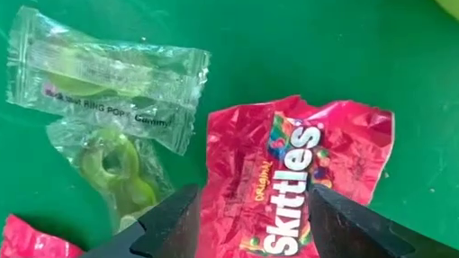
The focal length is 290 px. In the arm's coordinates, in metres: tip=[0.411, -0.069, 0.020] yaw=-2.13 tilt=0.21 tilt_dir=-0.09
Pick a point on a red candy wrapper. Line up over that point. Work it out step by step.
Red candy wrapper: pixel (285, 146)
Where the gripper would land: (260, 193)
Gap right in the image ≈ 0.009 m
Gap up in the image ≈ 0.020 m
Image right, in the arm's axes = (cos(yaw), sin(yaw)) = (cos(-2.13), sin(-2.13)) = (-0.531, -0.848)
Image up, in the arm's axes = (-sin(yaw), cos(yaw)) = (0.848, -0.531)
Move = gap right * image right + gap up * image up = 0.009 * (-0.531, -0.848) + 0.020 * (0.848, -0.531) = (0.012, -0.018) m
Goal = tip + move = (0.411, -0.069) + (0.012, -0.018) = (0.423, -0.087) m
Distance to move = sqrt(0.012^2 + (-0.018)^2) = 0.022 m
Lined up before moving (within 0.02 m)? 0.022 >= 0.02, so no
